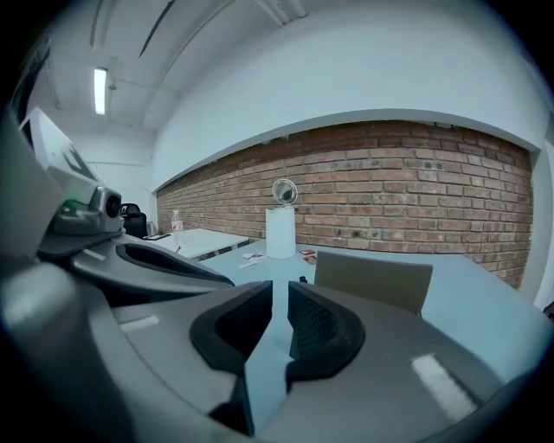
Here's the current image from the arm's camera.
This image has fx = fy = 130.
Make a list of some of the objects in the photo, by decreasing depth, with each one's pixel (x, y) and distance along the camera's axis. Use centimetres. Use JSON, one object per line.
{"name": "clear plastic bottle", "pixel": [177, 222], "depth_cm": 66.8}
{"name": "white cylinder", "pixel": [280, 222], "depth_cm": 53.8}

